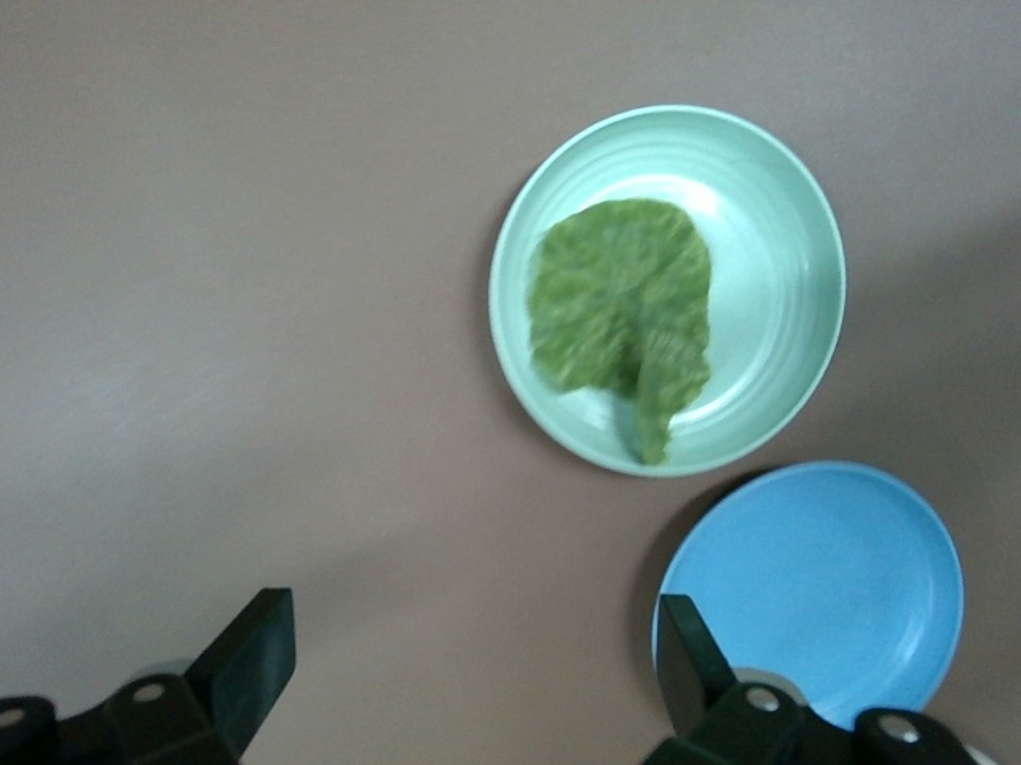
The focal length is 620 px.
Could you estimate how far the blue plate at (820,574) is from the camera? No need to be exact. Tell me briefly.
Approximately 39 centimetres.

How wide is the mint green plate at (756,206) from the gripper's point of view? No need to be exact. Tell me briefly.
Close to 20 centimetres.

Depth to the mint green plate at (756,206), please. No need to be exact. Tell me briefly.
About 35 centimetres.

Can you tell how far the crinkled green lettuce is from the camera? No need to be exact. Tell me briefly.
Maybe 34 centimetres.

